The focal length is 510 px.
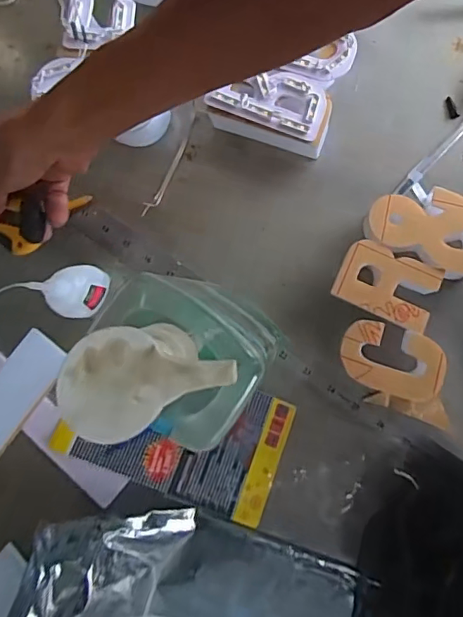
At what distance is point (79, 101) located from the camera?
0.33 m

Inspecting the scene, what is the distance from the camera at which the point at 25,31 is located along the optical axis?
1.670 feet

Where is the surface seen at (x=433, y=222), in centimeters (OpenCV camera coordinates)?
(17.6, -7.7, 41.7)

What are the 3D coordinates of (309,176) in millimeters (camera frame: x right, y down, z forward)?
(78, -136, 485)

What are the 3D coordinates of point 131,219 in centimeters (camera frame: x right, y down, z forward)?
(-9.2, -9.1, 48.8)

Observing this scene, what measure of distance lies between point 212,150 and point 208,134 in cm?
1.7

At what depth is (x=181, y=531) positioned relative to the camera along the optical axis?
18.44 inches

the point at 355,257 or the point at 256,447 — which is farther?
the point at 256,447

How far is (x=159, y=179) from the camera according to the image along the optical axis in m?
0.49

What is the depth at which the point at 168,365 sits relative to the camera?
19.7 cm

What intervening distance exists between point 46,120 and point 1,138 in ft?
0.13

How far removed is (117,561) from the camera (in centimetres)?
45.4

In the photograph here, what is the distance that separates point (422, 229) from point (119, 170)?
0.29 m

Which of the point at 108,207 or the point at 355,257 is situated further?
the point at 108,207

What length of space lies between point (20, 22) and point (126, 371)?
48.5 cm

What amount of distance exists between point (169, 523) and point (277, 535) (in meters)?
0.09

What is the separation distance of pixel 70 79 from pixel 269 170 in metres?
0.22

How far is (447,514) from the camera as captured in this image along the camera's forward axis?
432 millimetres

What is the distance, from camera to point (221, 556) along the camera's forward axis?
472 mm

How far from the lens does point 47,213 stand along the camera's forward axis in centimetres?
42.2

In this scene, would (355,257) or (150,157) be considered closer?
(355,257)
